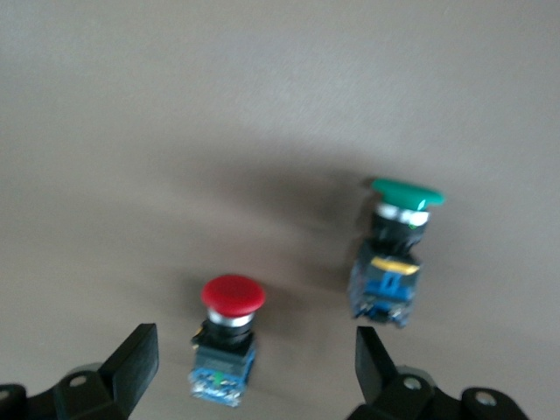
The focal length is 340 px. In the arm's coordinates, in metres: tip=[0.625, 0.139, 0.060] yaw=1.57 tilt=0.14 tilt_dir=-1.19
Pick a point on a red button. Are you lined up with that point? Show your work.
Red button: pixel (234, 295)
Where the gripper would land: (277, 283)
Offset right in the picture: about -0.024 m
Offset up in the picture: about 0.000 m
Picture right, in the arm's axes = (cos(yaw), sin(yaw)) = (cos(1.57), sin(1.57)) = (0.001, 1.000)
Picture up, in the arm's axes = (-sin(yaw), cos(yaw)) = (-1.000, 0.001)
Move = offset right * picture right + offset up * picture up = -0.024 * (0.001, 1.000) + 0.000 * (-1.000, 0.001) = (0.000, -0.024) m
Goal = tip + move = (0.625, 0.139) + (0.000, -0.024) = (0.625, 0.115) m
Distance to move = sqrt(0.000^2 + (-0.024)^2) = 0.024 m
Lined up (within 0.02 m)? 0.024 >= 0.02, so no
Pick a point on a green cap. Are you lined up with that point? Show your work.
Green cap: pixel (399, 194)
Where the gripper would land: (277, 283)
Offset right in the picture: about 0.070 m
Offset up in the picture: about 0.064 m
Picture right, in the arm's axes = (cos(yaw), sin(yaw)) = (cos(1.57), sin(1.57)) = (0.001, 1.000)
Picture up, in the arm's axes = (-sin(yaw), cos(yaw)) = (-1.000, 0.001)
Move = offset right * picture right + offset up * picture up = 0.070 * (0.001, 1.000) + 0.064 * (-1.000, 0.001) = (-0.064, 0.070) m
Goal = tip + move = (0.625, 0.139) + (-0.064, 0.070) = (0.561, 0.209) m
Distance to move = sqrt((-0.064)^2 + 0.070^2) = 0.095 m
Lined up (within 0.02 m)? 0.095 >= 0.02, so no
